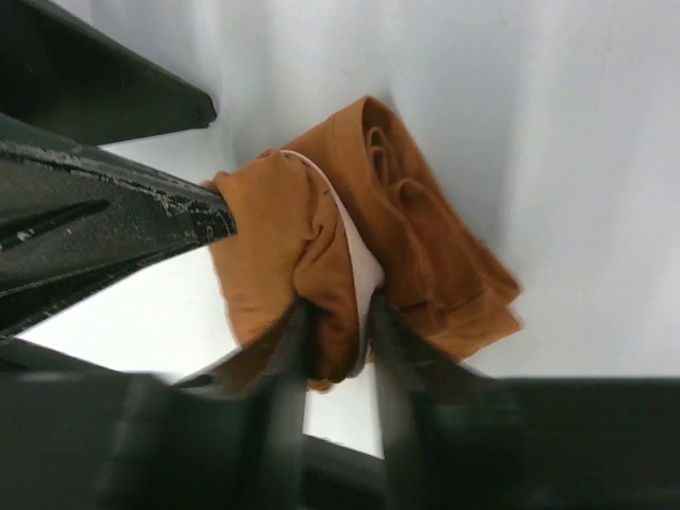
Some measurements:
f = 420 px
Q1. What's the distance from my viewpoint to point 508,226 in millimetres?
A1. Roughly 150mm from the viewpoint.

Q2. What's the distance from my viewpoint to point 514,65 in millimetres?
A2. Roughly 140mm from the viewpoint.

Q3. What's the distance from my viewpoint to point 411,163 in millimetres?
A3. Roughly 154mm from the viewpoint.

